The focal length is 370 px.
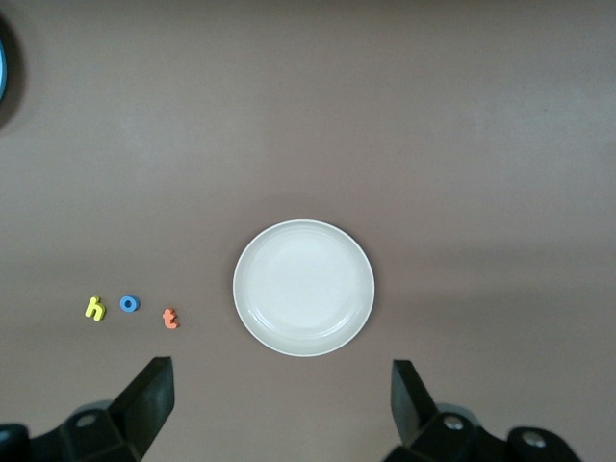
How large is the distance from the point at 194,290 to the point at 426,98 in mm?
425

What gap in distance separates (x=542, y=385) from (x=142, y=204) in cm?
64.5

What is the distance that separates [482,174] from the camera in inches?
20.03

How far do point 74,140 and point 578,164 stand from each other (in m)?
0.70

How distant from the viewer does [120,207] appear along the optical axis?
0.54 m

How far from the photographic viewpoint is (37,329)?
57.4 cm

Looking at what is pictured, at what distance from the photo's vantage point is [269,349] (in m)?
0.56

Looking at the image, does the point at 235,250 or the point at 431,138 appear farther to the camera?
the point at 235,250

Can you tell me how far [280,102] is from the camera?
0.51m

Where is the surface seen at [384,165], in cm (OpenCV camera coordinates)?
(10.2, -9.3, 51.3)

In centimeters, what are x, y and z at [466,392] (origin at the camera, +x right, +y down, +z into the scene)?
(23.4, 24.0, 55.5)

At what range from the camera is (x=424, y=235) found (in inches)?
20.65

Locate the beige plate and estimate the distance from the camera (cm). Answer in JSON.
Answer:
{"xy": [303, 288], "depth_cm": 54.1}

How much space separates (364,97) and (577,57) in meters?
0.28

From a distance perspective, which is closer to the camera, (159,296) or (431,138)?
(431,138)

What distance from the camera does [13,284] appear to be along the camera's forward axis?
1.852 ft

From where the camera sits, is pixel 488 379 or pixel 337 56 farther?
pixel 488 379

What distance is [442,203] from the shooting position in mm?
517
